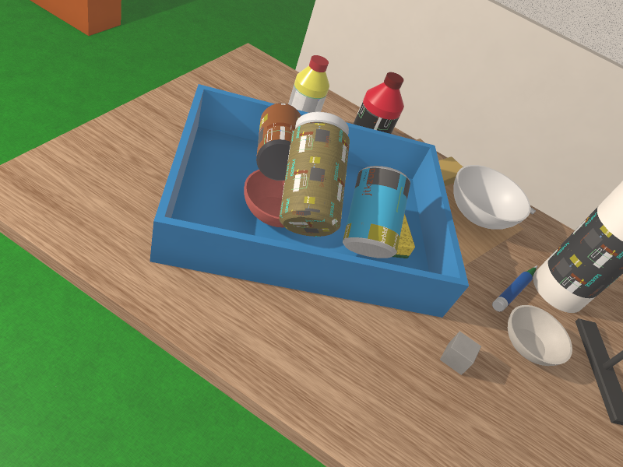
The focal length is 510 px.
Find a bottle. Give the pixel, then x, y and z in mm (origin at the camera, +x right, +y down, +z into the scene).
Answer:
(311,86), at (-1, -242, 847)

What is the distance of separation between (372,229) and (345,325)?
0.13 metres

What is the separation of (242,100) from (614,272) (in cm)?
60.0

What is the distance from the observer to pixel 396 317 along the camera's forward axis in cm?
69.3

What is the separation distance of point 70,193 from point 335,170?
1.151ft

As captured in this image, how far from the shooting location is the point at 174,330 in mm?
588

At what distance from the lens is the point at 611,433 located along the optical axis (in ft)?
2.18

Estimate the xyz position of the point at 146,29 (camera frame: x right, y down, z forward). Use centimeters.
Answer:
(-76.5, -94.5, 237.6)

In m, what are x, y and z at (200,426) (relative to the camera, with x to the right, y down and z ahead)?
(-0.268, 0.468, 1.243)

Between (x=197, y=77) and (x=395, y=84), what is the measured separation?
0.36m

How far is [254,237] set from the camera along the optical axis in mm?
615

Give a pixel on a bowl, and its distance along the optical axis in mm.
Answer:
(539, 336), 739 mm

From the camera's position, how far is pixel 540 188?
1.27m

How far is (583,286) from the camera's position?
753 millimetres

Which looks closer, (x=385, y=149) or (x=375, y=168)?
(x=375, y=168)

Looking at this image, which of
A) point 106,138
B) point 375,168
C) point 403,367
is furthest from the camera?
point 106,138

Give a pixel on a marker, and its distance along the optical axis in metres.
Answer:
(513, 289), 0.769 metres

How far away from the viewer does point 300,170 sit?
0.63 m

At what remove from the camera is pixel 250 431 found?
4.165ft

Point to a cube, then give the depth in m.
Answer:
(460, 352), 0.642 m

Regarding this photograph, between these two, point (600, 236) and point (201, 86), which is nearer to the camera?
point (600, 236)
